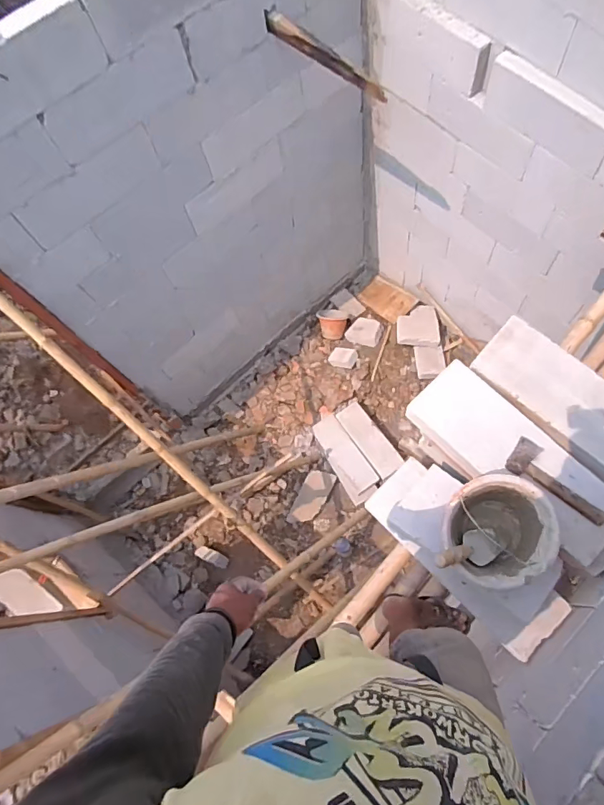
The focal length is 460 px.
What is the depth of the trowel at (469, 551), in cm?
106.8
